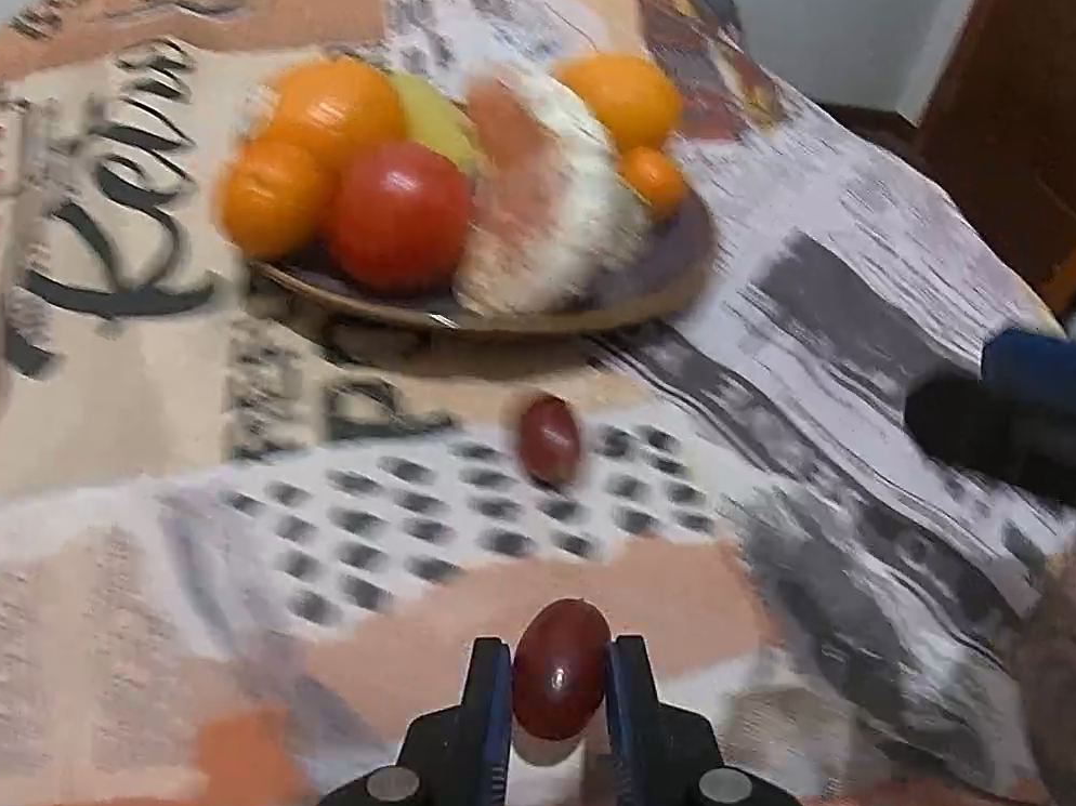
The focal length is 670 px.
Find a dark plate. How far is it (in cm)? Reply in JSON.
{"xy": [672, 267], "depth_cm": 23.4}
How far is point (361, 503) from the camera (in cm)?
17.3
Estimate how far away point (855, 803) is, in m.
0.14
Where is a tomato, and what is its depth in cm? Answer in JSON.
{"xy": [402, 208], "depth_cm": 18.1}
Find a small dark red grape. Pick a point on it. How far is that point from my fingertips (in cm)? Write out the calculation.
Where the fingertips would meet: at (563, 662), depth ≈ 13.1 cm
Small dark red grape: at (559, 658), depth ≈ 12.0 cm
Forward = object depth − fingertip depth = 12.0 − 13.1 = -1.1 cm
Right of the fingertips ≈ -0.1 cm
Down from the fingertips ≈ -0.4 cm
Straight-line distance = √(forward² + right² + down²) = √((-1.1)² + (-0.1)² + (-0.4)²) = 1.2 cm
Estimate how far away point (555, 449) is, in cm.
17.8
